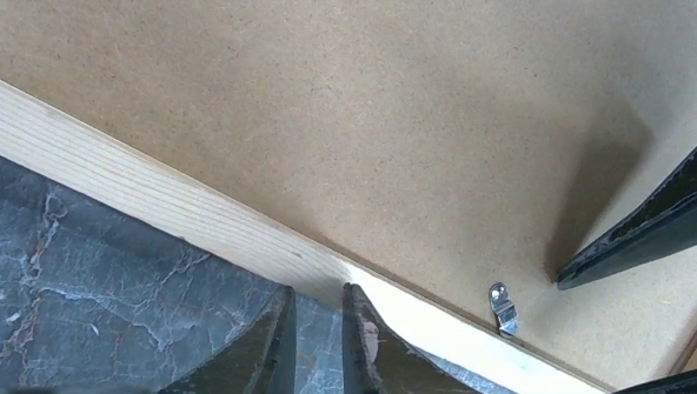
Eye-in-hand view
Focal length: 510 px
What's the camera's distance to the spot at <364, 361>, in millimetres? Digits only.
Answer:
88
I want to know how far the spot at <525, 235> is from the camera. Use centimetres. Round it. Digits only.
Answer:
18
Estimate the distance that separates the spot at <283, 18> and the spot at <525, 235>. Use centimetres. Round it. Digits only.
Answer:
11
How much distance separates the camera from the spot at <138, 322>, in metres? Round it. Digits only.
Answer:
0.15
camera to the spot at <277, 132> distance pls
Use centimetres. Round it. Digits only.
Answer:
14
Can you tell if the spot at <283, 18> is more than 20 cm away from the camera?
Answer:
no
